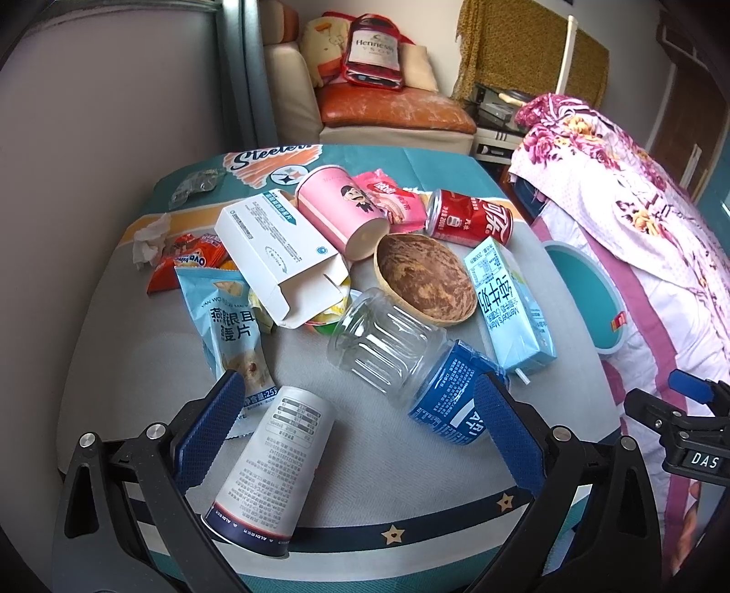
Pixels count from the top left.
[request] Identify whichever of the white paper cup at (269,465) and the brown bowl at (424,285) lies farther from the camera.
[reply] brown bowl
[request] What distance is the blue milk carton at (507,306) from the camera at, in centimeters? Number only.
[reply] 20.5
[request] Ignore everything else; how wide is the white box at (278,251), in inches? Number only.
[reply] 2.9
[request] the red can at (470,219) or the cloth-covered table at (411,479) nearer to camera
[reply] cloth-covered table
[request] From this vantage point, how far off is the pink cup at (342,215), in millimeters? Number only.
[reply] 243
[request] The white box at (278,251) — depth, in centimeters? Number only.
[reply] 22.0
